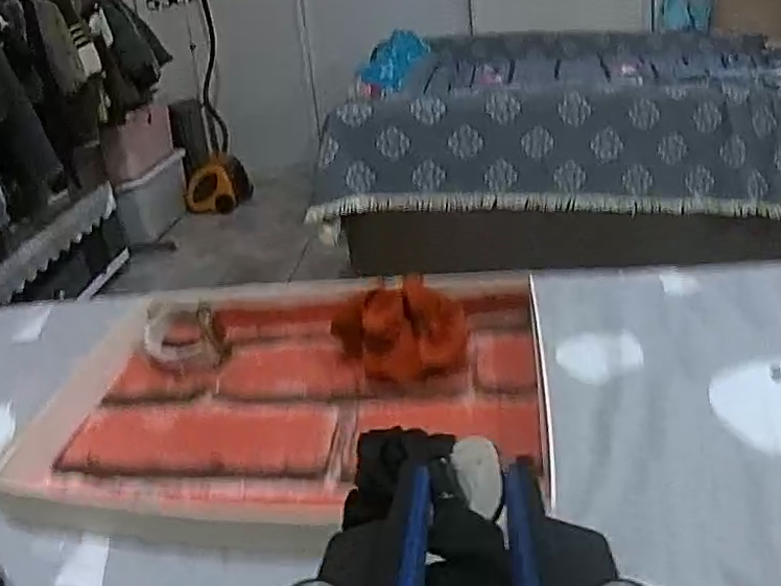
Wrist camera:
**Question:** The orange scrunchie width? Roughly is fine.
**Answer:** Approx. 9 centimetres

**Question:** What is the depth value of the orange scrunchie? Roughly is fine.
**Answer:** Approx. 43 centimetres

